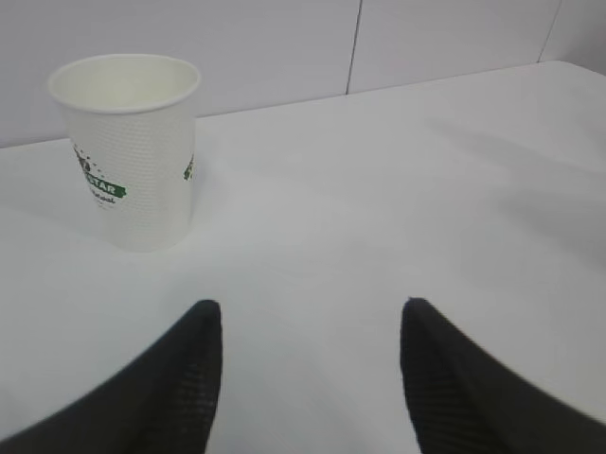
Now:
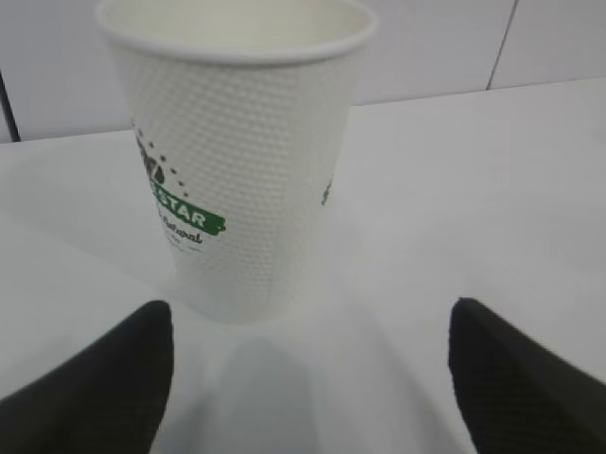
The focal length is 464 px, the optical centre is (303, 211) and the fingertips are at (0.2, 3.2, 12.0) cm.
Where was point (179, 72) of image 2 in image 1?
[91, 117]
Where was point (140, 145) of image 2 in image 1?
[76, 151]
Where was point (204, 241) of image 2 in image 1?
[116, 202]
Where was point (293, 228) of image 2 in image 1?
[166, 192]
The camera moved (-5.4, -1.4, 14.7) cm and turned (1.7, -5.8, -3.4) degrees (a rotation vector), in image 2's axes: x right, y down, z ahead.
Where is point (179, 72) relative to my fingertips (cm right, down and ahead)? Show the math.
Same point in image 1: (91, 117)
Lens distortion: small
Without the rotation = (91, 117) rotated by (-1.7, 5.8, 3.4) degrees = (152, 124)
Disparity in y = 124 - 72 = 52 px
Pixels from centre = 124 - 211 = -87 px
Depth = (focal length * move down - pixels from centre * move ahead) / disparity = (464 * (-1.4) - (-87) * 14.7) / 52 = (-649.6 - (-1278.9)) / 52 = 629.3 / 52 = 12.1 cm
Right of the camera = (x - centre x) * depth / focal length = (179 - 303) * 12.1 / 464 = -3.2 cm
Down from the camera = (y - centre y) * depth / focal length = (72 - 211) * 12.1 / 464 = -3.6 cm
Offset = (right, down, depth) - fingertips = (-3.2, -3.6, 12.1) - (0.2, 3.2, 12.0) = (-3.4, -6.8, 0.1) cm
Is that point where the fingertips would close? no
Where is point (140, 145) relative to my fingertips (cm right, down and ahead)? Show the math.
Same point in image 1: (76, 151)
Lens distortion: small
Without the rotation = (76, 151) rotated by (-1.7, 5.8, 3.4) degrees = (136, 156)
Disparity in y = 156 - 145 = 11 px
Pixels from centre = 156 - 211 = -55 px
Depth = (focal length * move down - pixels from centre * move ahead) / disparity = (464 * (-1.4) - (-55) * 14.7) / 11 = (-649.6 - (-808.5)) / 11 = 158.9 / 11 = 14.4 cm
Right of the camera = (x - centre x) * depth / focal length = (140 - 303) * 14.4 / 464 = -5.1 cm
Down from the camera = (y - centre y) * depth / focal length = (145 - 211) * 14.4 / 464 = -2.0 cm
Offset = (right, down, depth) - fingertips = (-5.1, -2.0, 14.4) - (0.2, 3.2, 12.0) = (-5.3, -5.2, 2.4) cm
Is that point where the fingertips would close? no
